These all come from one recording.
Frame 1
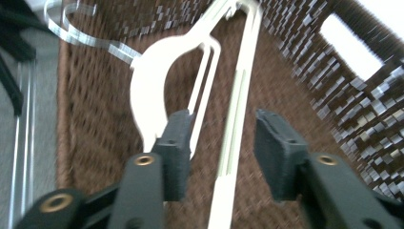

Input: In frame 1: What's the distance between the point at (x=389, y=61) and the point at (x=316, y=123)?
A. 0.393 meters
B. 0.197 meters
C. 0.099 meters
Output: C
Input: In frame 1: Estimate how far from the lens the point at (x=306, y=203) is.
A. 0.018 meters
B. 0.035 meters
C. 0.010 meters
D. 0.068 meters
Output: D
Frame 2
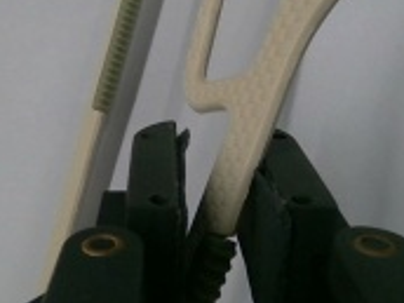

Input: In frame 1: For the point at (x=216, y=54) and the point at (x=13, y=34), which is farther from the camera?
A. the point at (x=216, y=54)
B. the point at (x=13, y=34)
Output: B
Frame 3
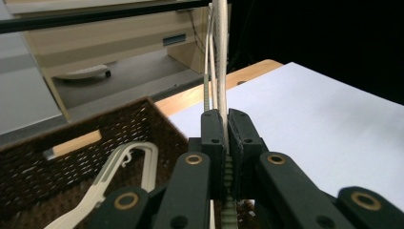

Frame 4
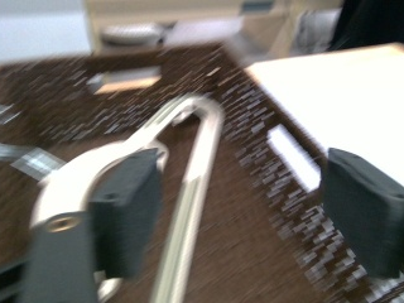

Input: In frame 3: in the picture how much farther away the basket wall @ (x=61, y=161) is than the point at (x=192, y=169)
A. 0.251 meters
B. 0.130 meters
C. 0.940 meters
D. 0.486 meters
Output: A
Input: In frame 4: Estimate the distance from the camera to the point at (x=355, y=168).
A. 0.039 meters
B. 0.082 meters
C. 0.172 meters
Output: B
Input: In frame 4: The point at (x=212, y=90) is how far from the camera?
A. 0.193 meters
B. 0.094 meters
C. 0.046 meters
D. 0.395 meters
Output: D
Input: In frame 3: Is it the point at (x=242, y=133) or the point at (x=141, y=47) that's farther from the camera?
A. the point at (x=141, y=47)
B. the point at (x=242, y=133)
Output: A
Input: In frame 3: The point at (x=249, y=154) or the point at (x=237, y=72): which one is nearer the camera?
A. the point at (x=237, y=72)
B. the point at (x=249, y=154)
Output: B
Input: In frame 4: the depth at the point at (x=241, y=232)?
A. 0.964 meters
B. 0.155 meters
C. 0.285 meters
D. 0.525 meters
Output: C
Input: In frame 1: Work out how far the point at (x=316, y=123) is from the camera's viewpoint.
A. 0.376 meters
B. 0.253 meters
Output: B
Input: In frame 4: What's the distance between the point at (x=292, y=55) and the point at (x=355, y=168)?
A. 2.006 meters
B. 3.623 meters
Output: A
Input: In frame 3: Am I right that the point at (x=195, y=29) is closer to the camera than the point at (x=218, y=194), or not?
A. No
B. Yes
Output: A
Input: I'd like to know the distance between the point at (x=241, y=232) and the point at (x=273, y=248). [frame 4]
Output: 0.035 meters
